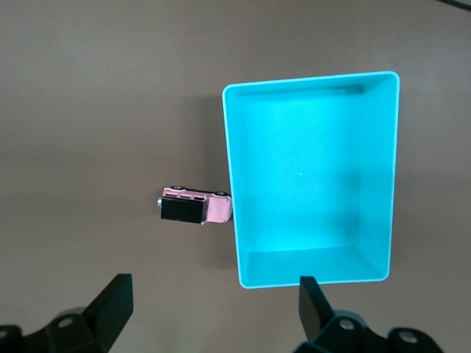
In the end effector frame, the vertical misalignment between the approach axis and the turquoise bin at (234, 184) is 0.7 inches up.
The straight-line distance between the gripper tips and the pink jeep toy at (195, 207) is 13.2 inches.
The fingertips would draw even with the turquoise bin at (234, 184) after a forward move of 11.0 inches.
